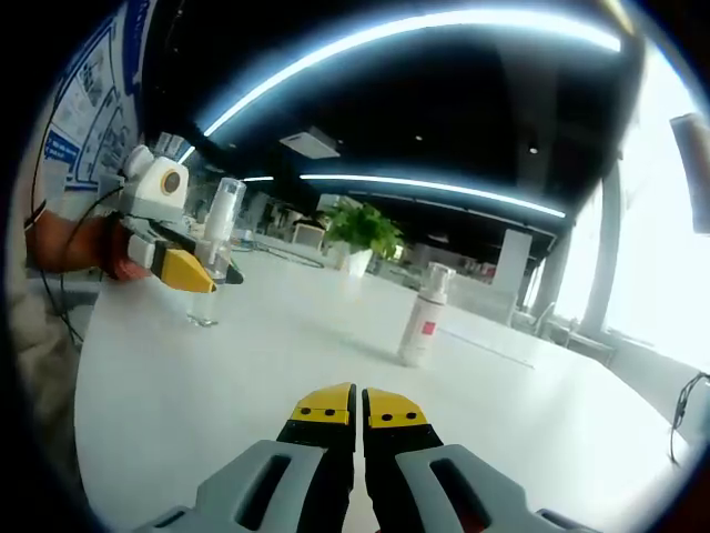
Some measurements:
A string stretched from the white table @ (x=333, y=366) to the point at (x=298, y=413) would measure 14.4 cm.
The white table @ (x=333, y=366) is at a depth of 21.5 cm.
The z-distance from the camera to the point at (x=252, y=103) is 268.6 cm.
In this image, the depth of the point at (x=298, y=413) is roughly 7.6 cm.
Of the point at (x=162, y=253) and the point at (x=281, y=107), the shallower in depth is the point at (x=162, y=253).
